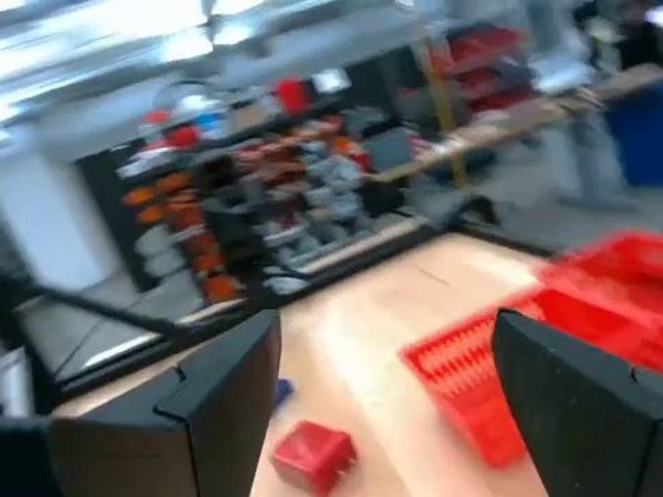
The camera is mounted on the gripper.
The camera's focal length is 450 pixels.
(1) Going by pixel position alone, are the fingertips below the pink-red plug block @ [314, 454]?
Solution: No.
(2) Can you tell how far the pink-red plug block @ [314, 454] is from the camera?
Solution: Close to 336 millimeters.
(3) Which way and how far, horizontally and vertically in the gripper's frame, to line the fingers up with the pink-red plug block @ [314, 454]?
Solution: It's 31 millimeters left and 206 millimeters down.
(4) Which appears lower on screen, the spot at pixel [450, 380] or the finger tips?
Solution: In the image, the spot at pixel [450, 380] appears lower than the finger tips.
